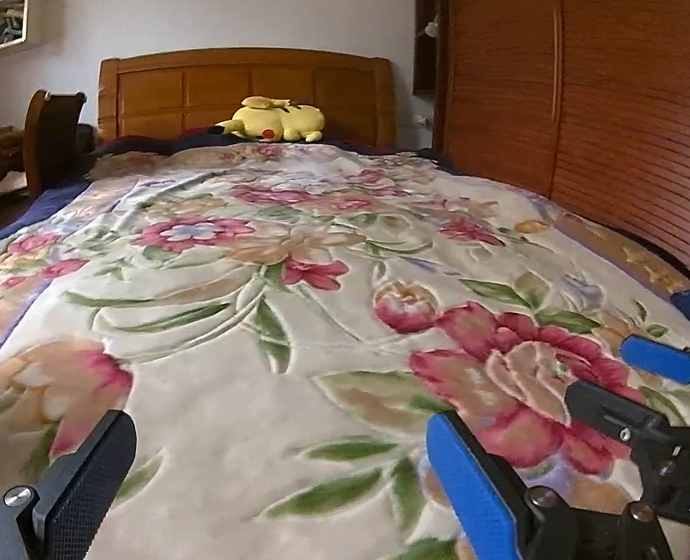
Input: The spot at pixel (2, 233) — depth?
A) 430 millimeters
B) 605 millimeters
Output: B
Input: Estimate the distance from the camera to the spot at pixel (399, 164).
A) 1517 millimeters
B) 887 millimeters
C) 304 millimeters
D) 519 millimeters
Output: A
Input: Judging from the image, how far is the spot at pixel (228, 442) from the spot at pixel (448, 136)?
A) 1689 millimeters
B) 2376 millimeters
Output: A
Input: I need to know if the spot at pixel (228, 442) is closer than 100 millimeters to the camera.
A) No
B) Yes
Output: A
Input: Tell me if the spot at pixel (415, 229) is nearer to the camera than 1200 millimeters.
A) Yes
B) No
Output: A
Input: What depth would a depth sensor at the camera report for the spot at pixel (448, 136)?
A) 3132 millimeters
B) 1653 millimeters
C) 5934 millimeters
D) 11241 millimeters
Output: B
